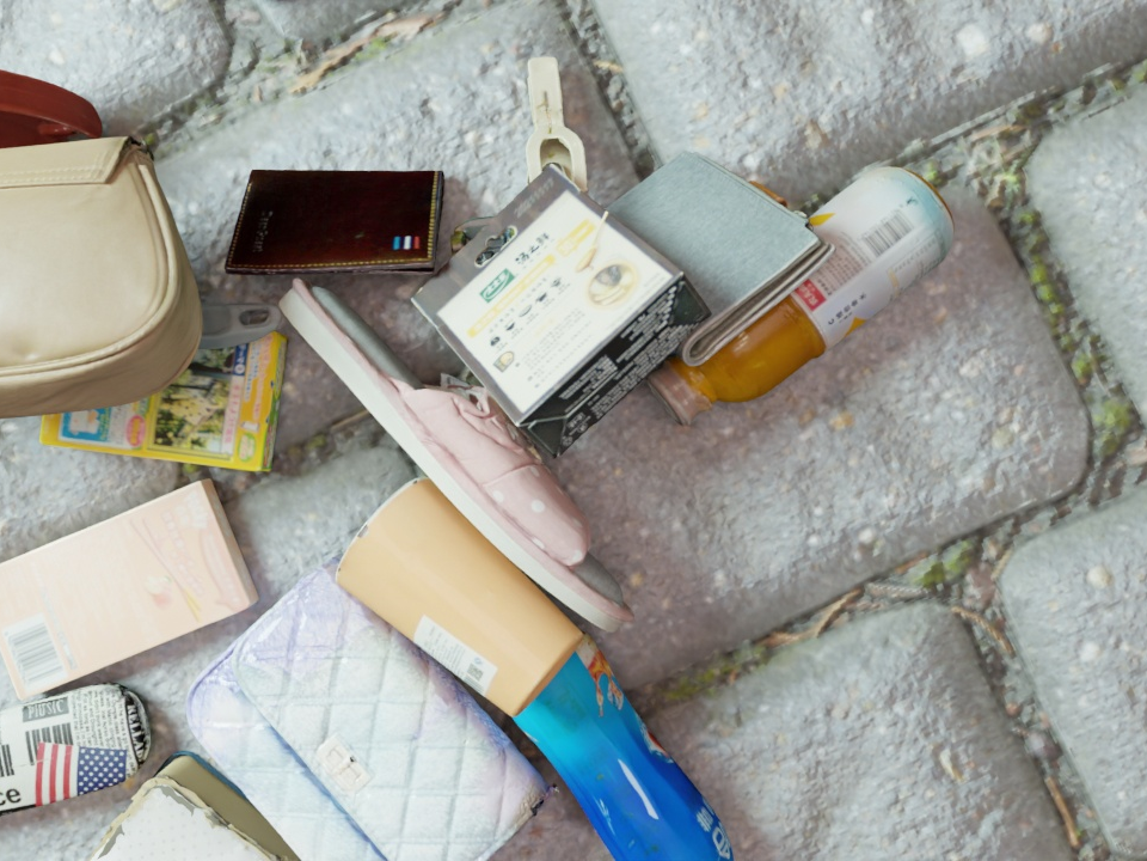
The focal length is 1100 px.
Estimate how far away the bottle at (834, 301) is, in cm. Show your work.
Opposite edges: (670, 408), (935, 189)
Real span ~ 20.0 cm
Span in pixels = sqrt((935 - 670)**2 + (408 - 189)**2) = 344 px
Distance from the camera = focal length * real span / span in pixels = 1100 * 20.0 / 344 = 64.0 cm
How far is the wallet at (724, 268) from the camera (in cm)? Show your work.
Opposite edges: (682, 361), (828, 243)
Real span ~ 10.7 cm
Span in pixels = sqrt((828 - 682)**2 + (361 - 243)**2) = 188 px
Distance from the camera = focal length * real span / span in pixels = 1100 * 10.7 / 188 = 62.6 cm
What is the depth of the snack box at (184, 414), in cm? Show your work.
Opposite edges: (42, 419), (273, 448)
Real span ~ 14.4 cm
Span in pixels = sqrt((273 - 42)**2 + (448 - 419)**2) = 233 px
Distance from the camera = focal length * real span / span in pixels = 1100 * 14.4 / 233 = 68.0 cm
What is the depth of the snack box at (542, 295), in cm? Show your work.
Opposite edges: (478, 382), (639, 236)
Real span ~ 11.8 cm
Span in pixels = sqrt((639 - 478)**2 + (382 - 236)**2) = 217 px
Distance from the camera = focal length * real span / span in pixels = 1100 * 11.8 / 217 = 59.8 cm
